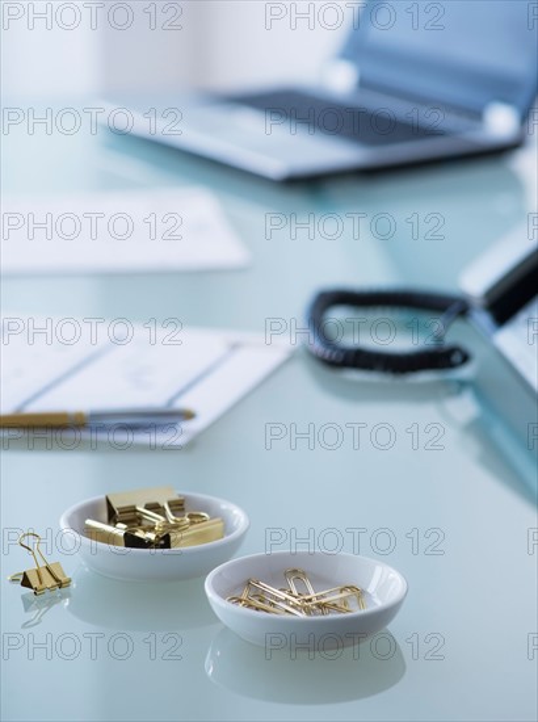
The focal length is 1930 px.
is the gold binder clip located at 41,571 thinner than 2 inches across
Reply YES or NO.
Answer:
YES
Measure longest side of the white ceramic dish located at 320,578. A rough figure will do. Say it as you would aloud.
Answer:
four inches
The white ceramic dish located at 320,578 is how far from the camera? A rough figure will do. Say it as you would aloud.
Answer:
thirty-seven inches
